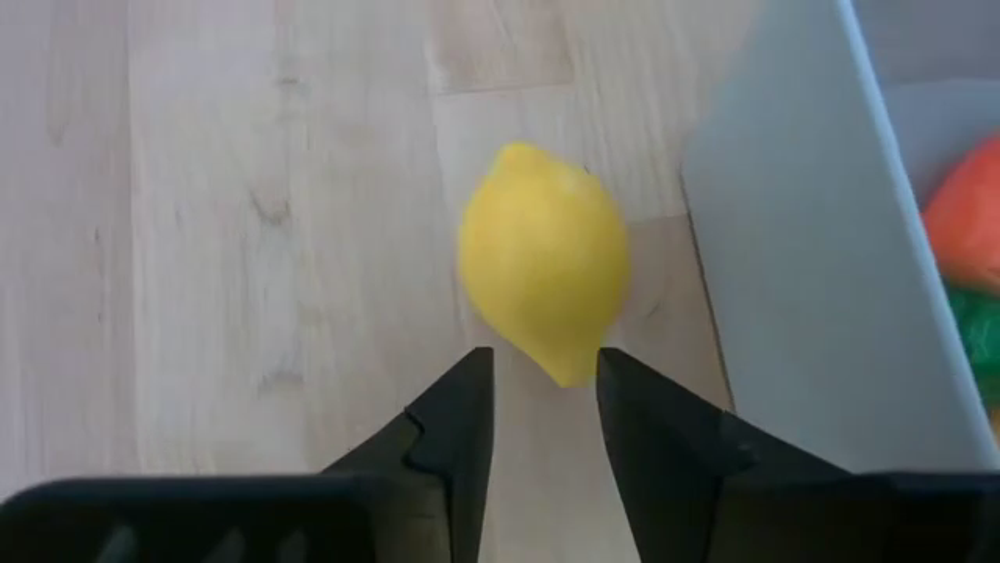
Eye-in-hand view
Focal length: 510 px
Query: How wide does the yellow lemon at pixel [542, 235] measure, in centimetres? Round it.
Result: 4 cm
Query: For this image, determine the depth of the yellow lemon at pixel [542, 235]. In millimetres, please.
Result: 113 mm
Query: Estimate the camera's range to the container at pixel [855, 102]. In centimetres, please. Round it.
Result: 8 cm
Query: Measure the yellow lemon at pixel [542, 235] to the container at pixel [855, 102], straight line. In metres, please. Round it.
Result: 0.06 m
